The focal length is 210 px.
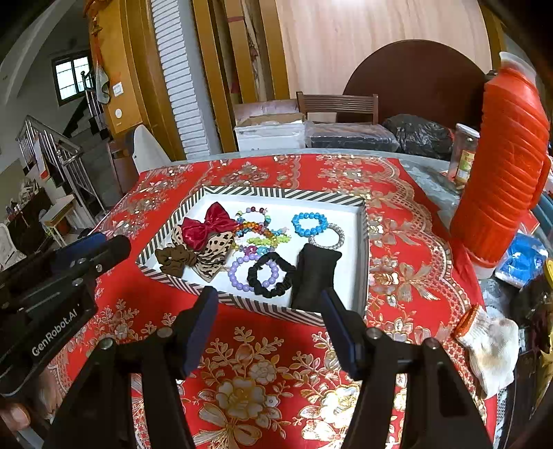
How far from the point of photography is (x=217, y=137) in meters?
1.296

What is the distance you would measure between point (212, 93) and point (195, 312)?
121.9 cm

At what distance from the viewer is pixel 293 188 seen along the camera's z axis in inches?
18.02

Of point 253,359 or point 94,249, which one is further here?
point 253,359

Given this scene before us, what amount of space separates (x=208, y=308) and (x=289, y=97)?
111.5cm

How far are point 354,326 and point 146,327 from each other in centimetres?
27.7

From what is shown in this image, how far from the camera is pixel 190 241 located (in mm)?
319

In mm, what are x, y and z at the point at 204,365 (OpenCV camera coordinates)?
(-72, 148, 201)

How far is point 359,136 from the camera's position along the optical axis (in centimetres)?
62.2

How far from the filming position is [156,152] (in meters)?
1.074

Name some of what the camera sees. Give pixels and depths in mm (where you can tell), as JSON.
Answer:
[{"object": "brown scrunchie", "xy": [175, 258], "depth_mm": 286}, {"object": "leopard-print bow", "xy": [214, 257], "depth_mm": 291}, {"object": "lilac bead bracelet", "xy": [242, 271]}, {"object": "turquoise bead bracelet", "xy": [309, 224]}, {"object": "shiny red fabric bow", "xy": [207, 225], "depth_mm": 344}, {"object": "black cushion-like holder", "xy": [313, 276], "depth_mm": 234}]

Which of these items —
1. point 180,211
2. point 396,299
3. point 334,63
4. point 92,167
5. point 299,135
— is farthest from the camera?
point 92,167

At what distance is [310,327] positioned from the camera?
0.224 m

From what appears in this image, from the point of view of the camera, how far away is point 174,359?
65 mm

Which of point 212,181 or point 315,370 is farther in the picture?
point 212,181

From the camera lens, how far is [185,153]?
1.234 m

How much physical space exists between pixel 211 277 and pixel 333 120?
1159 mm

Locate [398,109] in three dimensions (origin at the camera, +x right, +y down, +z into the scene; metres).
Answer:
(0.712, -0.685, 0.828)
